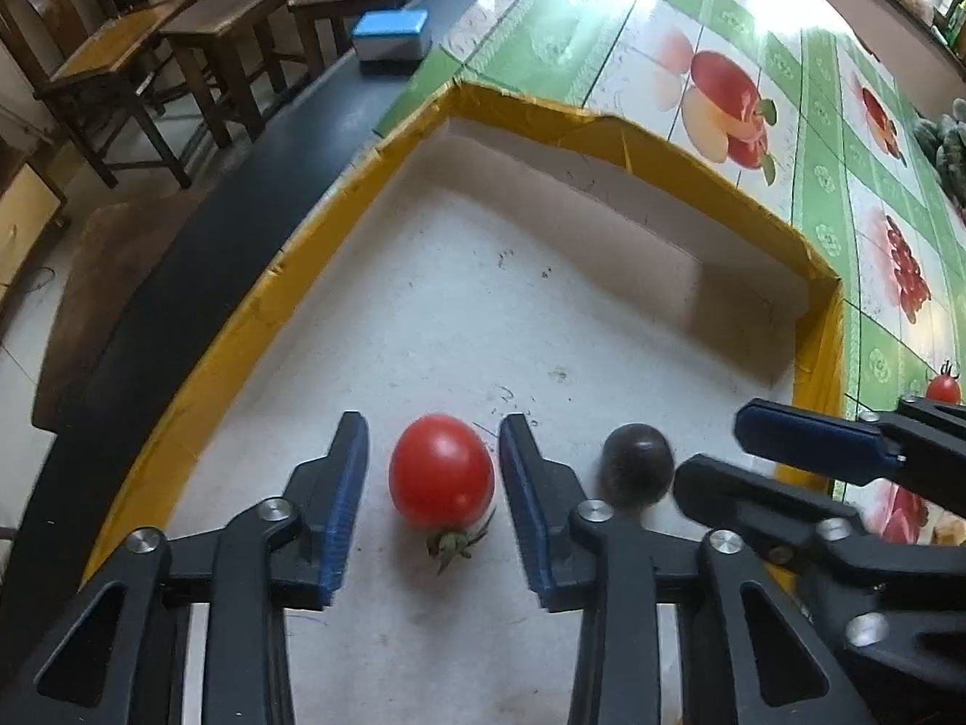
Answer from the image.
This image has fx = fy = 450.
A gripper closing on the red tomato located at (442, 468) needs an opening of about 2.7 centimetres.
